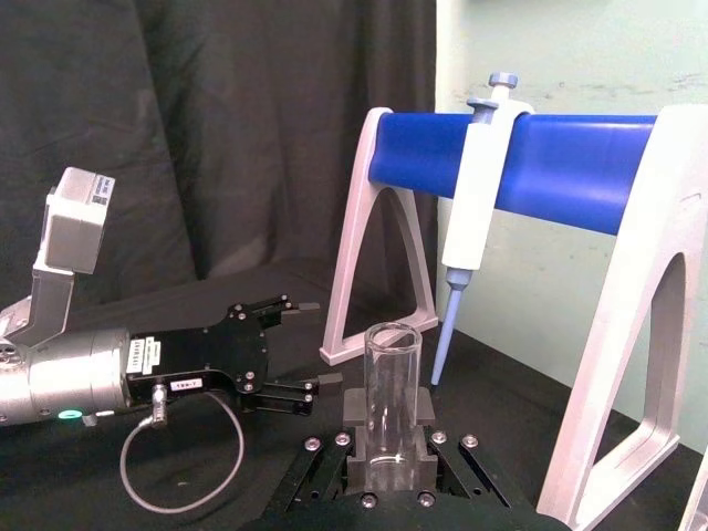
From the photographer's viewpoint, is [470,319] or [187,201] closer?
[187,201]

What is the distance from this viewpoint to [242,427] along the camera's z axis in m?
0.413

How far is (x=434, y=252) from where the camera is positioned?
976mm

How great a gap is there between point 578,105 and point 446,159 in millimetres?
415

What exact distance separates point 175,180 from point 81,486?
1.491 feet

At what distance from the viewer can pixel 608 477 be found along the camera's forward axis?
1.089 ft

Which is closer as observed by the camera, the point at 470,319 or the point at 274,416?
the point at 274,416

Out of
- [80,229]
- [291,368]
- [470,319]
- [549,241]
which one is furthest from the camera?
[470,319]

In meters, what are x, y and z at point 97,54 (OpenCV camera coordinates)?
(-0.335, -0.277, 0.565)

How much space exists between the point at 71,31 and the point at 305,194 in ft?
1.328

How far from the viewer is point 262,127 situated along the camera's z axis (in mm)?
725

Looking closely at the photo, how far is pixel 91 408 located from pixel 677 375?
42.0 centimetres

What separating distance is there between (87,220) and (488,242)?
31.28 inches

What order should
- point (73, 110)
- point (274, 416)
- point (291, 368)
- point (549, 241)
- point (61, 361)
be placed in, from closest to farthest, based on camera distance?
1. point (61, 361)
2. point (274, 416)
3. point (291, 368)
4. point (73, 110)
5. point (549, 241)

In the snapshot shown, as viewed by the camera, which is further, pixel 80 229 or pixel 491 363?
pixel 491 363

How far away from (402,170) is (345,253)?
0.382 ft

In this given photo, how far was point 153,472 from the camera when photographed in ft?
1.190

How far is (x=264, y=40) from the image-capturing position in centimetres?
68.1

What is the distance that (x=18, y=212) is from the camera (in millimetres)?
579

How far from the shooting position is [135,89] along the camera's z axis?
0.603 meters

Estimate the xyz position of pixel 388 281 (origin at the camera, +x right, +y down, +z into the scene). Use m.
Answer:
(0.080, 0.035, 0.987)

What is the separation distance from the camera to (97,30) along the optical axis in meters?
0.556

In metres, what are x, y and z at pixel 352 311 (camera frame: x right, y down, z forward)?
(-0.002, 0.066, 0.637)
